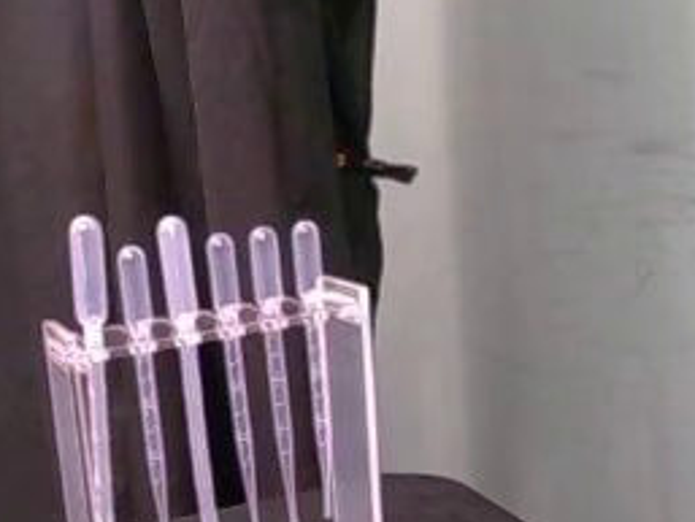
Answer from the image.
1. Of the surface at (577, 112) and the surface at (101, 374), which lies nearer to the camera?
That would be the surface at (101, 374).
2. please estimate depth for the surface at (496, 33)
It's 1182 millimeters away.
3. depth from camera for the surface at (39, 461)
1174 millimeters from the camera.
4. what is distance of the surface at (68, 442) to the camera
Roughly 509 millimeters.
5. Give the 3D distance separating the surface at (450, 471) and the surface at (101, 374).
Around 994 millimeters.
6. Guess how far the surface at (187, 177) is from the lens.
I'd say 961 millimeters.
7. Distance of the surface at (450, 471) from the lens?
Close to 1438 millimeters.
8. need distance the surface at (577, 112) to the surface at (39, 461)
It's about 689 millimeters.
